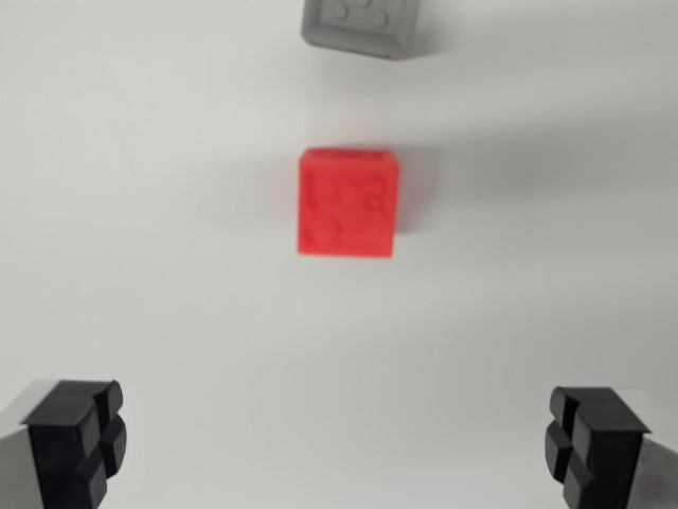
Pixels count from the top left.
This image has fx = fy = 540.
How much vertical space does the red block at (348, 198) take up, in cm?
5.6
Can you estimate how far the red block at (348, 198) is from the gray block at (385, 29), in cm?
8.7
